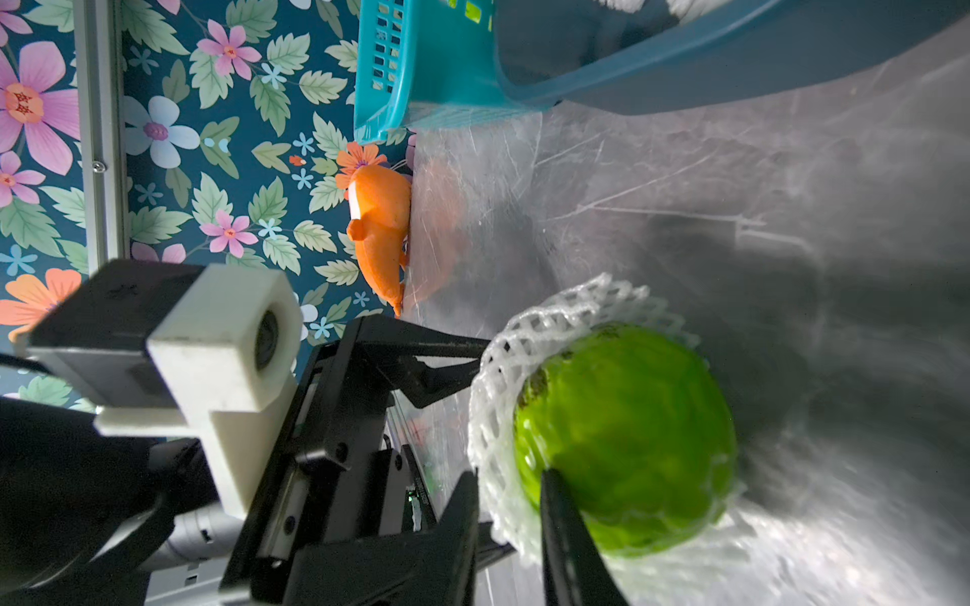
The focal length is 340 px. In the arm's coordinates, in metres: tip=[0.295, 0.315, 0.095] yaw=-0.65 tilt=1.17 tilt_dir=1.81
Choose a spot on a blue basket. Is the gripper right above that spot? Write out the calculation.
Blue basket: pixel (426, 59)
Where the gripper would land: (502, 488)
Offset right in the image ≈ -0.044 m
Offset up in the image ≈ 0.155 m
Image right, in the arm's axes = (cos(yaw), sin(yaw)) = (cos(-0.65), sin(-0.65)) = (0.796, -0.605)
Image up, in the arm's axes = (-sin(yaw), cos(yaw)) = (0.605, 0.796)
Move = offset right · image right + offset up · image up = -0.044 · (0.796, -0.605) + 0.155 · (0.605, 0.796) = (0.059, 0.150) m
New position = tip + move = (0.295, 0.315) + (0.059, 0.150) = (0.354, 0.465) m
Distance to move = √(0.059² + 0.150²) = 0.161 m
Lined up (within 0.02 m)? 0.161 ≥ 0.02, so no
